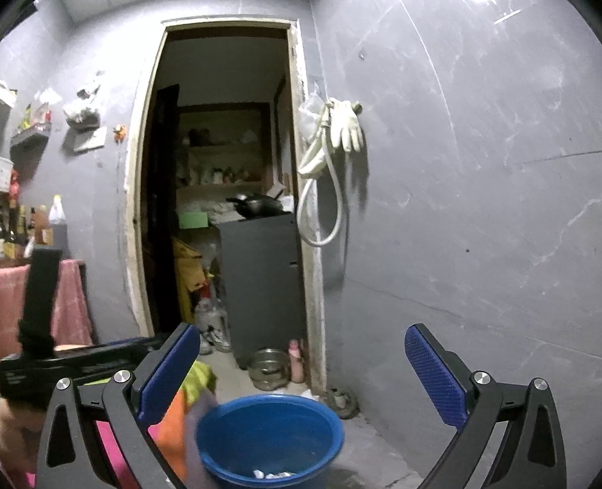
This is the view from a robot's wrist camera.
Estimate the distance from the camera to the blue bucket located at <270, 434>. [m] No need to be exact. Format: JSON
Answer: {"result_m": 0.44}
Estimate the distance from the camera to the surface at <495, 314>. [m] No need to be exact. Format: JSON
Answer: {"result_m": 0.34}
Estimate the distance from the camera to the doorway located at <222, 187>. [m] No need to be exact. Format: JSON
Answer: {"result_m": 2.08}
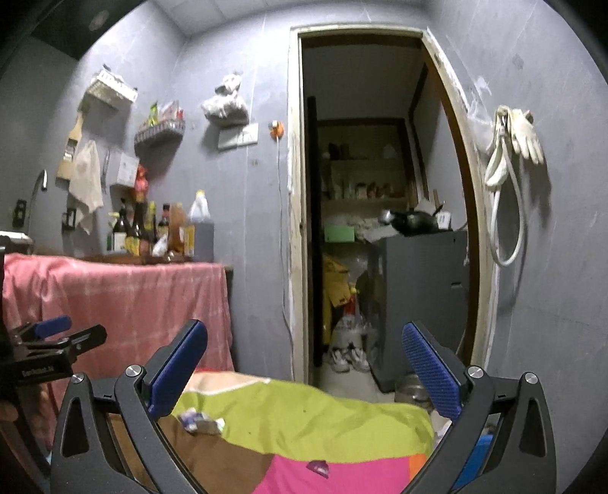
Estimate the distance from the camera to the surface at <122, 250>. [m] No need to be exact. Format: JSON
Answer: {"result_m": 0.66}
Estimate the distance from the camera to the surface at <181, 164>. [m] No need to be exact. Format: JSON
Answer: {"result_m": 0.87}
Estimate the distance from the camera to the surface at <353, 343>. [m] No need to be exact. Format: JSON
Answer: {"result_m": 1.53}
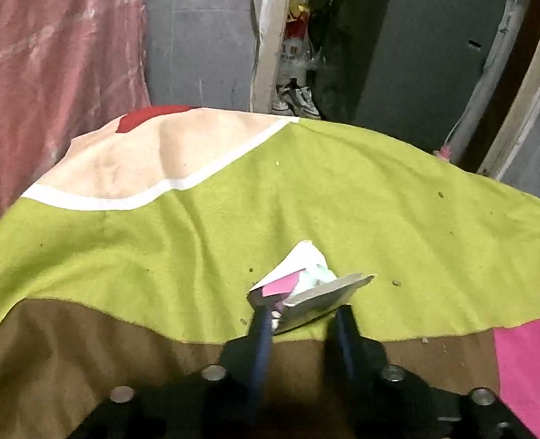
Estimate the distance from the camera to the patchwork cloth located at <198, 220>. [m] No need to be exact. Format: JSON
Answer: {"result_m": 0.16}
Estimate the distance from the camera to the surface at <287, 292>. [m] No need to be exact. Format: JSON
Answer: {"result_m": 0.13}
Estimate the distance from the camera to the surface at <503, 33>. [m] No need to be exact. Format: JSON
Answer: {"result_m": 0.69}
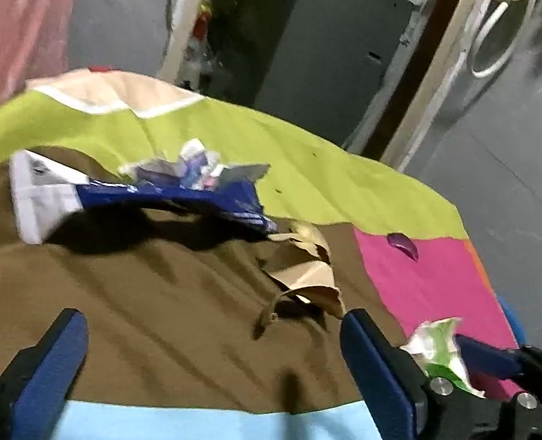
Estimate the distance from the camera to the grey cabinet located at <322, 42>. [m] No need to be exact. Format: JSON
Answer: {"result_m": 1.06}
Estimate the distance from the camera to the surface at <476, 141>. [m] No need to be exact. Format: JSON
Answer: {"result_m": 0.88}
Estimate the distance from the camera to the surface at <473, 234>. [m] No need to be exact. Format: JSON
Answer: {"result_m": 0.87}
